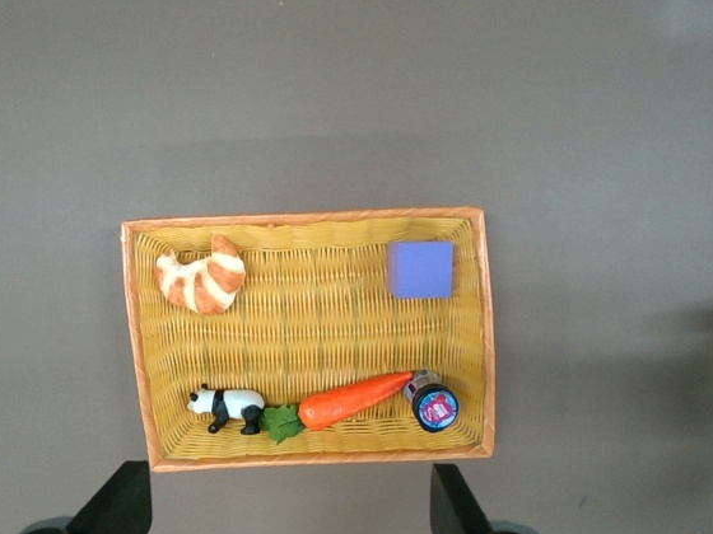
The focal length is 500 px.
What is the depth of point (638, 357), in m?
0.620
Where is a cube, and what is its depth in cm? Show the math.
Position in the image: (420, 265)
Opposite edges: (387, 270), (452, 270)
Apparent size = 452 - 387 = 65 px
True size: about 7.1 cm
Depth = focal length * true size / apparent size = 500 * 7.1 / 65 = 54.6 cm
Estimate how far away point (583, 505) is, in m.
0.639
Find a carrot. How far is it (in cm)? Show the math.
Position in the image: (335, 404)
Opposite edges: (300, 419), (410, 371)
Apparent size = sqrt((410 - 300)^2 + (419 - 371)^2) = 120 px
True size: about 14.4 cm
Depth = focal length * true size / apparent size = 500 * 14.4 / 120 = 60.0 cm
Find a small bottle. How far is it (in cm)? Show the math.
Position in the image: (434, 403)
Opposite edges: (413, 408), (449, 390)
Apparent size = sqrt((449 - 413)^2 + (408 - 390)^2) = 40 px
True size: about 4.4 cm
Depth = focal length * true size / apparent size = 500 * 4.4 / 40 = 55.0 cm
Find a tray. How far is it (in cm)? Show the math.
Position in the image: (312, 324)
Opposite edges: (132, 346), (492, 330)
Apparent size = sqrt((492 - 132)^2 + (346 - 330)^2) = 360 px
True size: about 39.8 cm
Depth = focal length * true size / apparent size = 500 * 39.8 / 360 = 55.3 cm
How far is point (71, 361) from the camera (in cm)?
60.7
